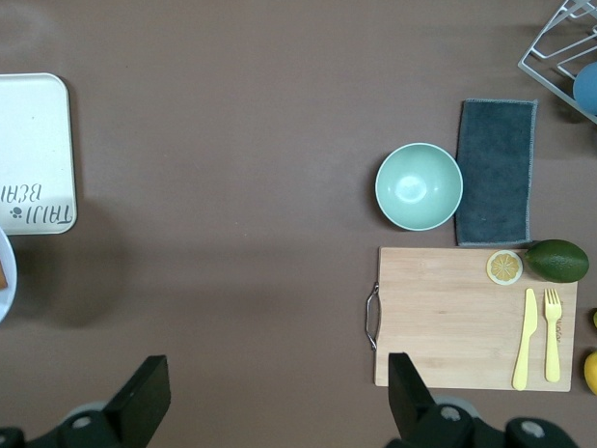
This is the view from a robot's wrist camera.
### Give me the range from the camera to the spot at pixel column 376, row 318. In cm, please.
62.5 centimetres

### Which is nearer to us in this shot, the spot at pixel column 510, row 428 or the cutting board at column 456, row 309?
The spot at pixel column 510, row 428

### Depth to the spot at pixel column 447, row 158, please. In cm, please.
56.8 centimetres

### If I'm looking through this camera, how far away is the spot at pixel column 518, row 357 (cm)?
61.3 centimetres

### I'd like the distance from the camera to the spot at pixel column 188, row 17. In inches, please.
23.9 inches

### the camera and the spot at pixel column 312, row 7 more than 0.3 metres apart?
Yes

